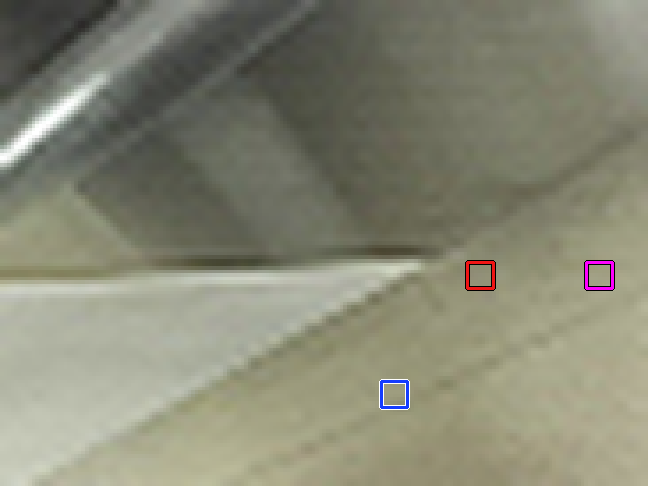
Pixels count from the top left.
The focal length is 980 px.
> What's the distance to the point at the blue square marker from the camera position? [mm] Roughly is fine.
1042 mm
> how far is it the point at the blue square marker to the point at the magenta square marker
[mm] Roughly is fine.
245 mm
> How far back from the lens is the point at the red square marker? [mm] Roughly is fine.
993 mm
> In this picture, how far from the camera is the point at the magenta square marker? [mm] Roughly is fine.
935 mm
